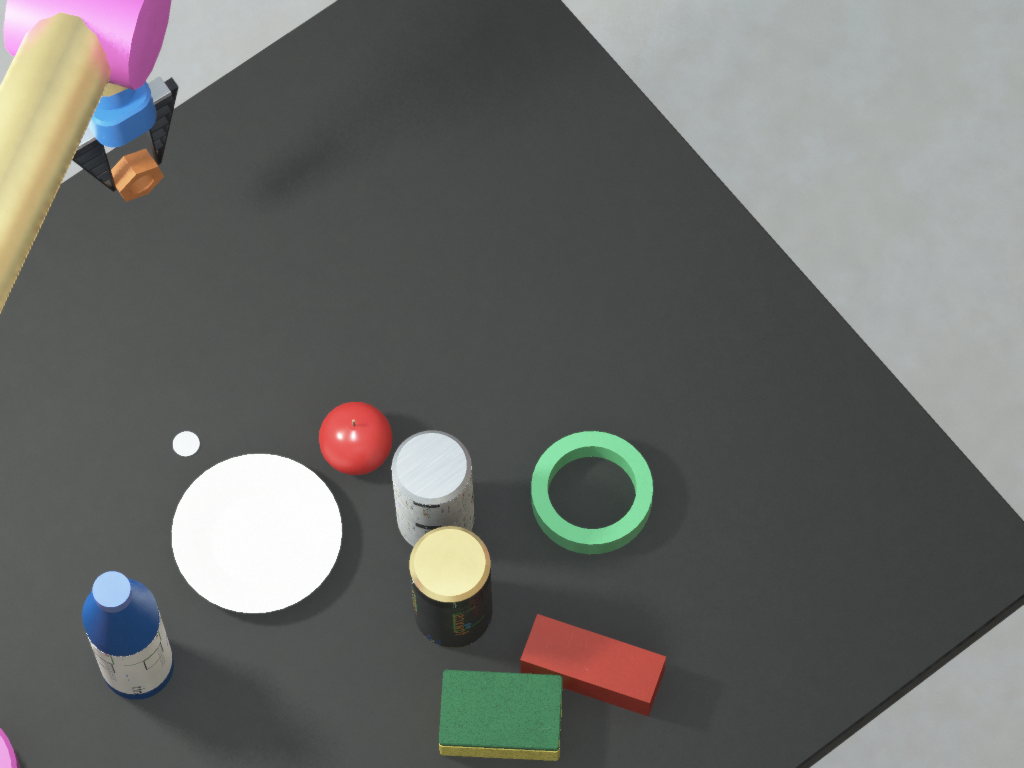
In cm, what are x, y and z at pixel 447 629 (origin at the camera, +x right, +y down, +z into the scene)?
(-5.3, 20.3, 279.8)

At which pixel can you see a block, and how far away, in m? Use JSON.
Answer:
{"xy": [594, 664], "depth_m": 2.800}

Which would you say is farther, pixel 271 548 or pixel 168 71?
pixel 168 71

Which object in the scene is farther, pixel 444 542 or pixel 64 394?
pixel 64 394

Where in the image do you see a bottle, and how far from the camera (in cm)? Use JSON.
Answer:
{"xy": [127, 636], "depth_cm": 270.2}

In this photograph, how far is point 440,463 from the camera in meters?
2.780

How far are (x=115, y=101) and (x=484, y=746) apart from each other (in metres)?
0.607

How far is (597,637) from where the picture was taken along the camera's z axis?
9.217 ft

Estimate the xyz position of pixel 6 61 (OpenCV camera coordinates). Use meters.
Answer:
(-0.599, -0.382, 4.002)

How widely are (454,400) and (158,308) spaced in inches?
10.85

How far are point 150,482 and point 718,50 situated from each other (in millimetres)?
1315

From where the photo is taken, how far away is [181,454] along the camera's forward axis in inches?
114.76

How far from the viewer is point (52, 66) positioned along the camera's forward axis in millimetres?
2500

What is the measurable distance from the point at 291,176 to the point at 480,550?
455 mm

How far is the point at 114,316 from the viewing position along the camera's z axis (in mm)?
2970

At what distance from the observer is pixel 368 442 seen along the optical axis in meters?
2.863

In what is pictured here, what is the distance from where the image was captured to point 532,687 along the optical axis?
2.795m

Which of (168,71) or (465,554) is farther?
(168,71)

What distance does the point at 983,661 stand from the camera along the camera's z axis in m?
3.695
